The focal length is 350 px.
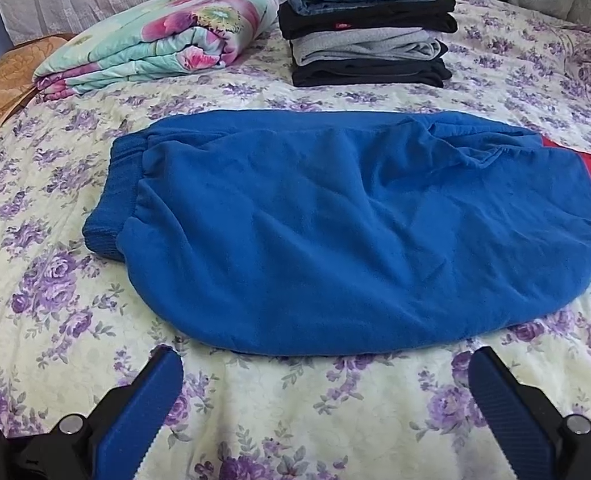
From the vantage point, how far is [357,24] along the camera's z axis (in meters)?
0.43

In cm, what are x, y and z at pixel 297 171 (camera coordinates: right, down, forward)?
(0.1, -5.0, 25.0)

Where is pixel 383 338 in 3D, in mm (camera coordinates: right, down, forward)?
(43, 48, 162)

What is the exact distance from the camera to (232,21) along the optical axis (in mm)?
487

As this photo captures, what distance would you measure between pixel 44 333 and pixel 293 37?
47.1 centimetres

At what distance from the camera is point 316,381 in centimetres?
16.0

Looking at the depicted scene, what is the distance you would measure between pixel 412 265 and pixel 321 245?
2.28 inches

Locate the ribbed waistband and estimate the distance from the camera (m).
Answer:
(111, 215), 0.202 m

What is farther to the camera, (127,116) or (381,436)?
(127,116)

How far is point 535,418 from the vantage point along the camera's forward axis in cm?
6.2

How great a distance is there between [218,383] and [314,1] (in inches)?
19.77

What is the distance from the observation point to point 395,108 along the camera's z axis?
1.339 ft

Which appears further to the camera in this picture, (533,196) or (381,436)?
(533,196)

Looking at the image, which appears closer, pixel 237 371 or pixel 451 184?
pixel 237 371

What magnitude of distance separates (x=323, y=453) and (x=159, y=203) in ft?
0.55

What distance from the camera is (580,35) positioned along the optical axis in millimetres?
577

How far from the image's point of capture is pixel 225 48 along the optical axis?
0.50m

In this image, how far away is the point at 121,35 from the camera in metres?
0.49
